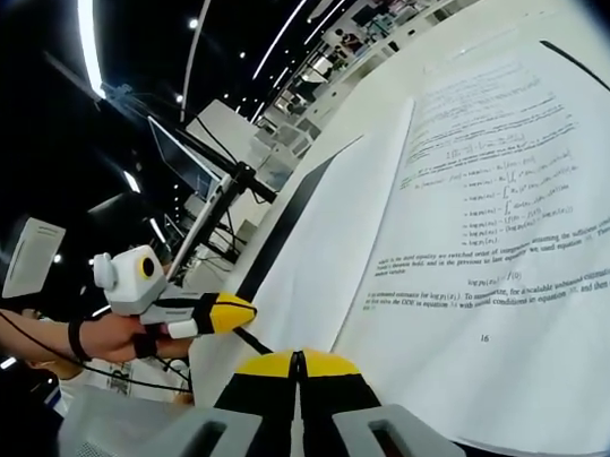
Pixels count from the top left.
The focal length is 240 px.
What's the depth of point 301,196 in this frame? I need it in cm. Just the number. 40.7
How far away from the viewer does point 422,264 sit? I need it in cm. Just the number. 10.4
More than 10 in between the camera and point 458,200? No.
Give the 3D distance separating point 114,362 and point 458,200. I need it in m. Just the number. 0.398
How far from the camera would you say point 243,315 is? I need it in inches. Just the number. 9.3
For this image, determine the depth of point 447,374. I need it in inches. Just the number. 2.3
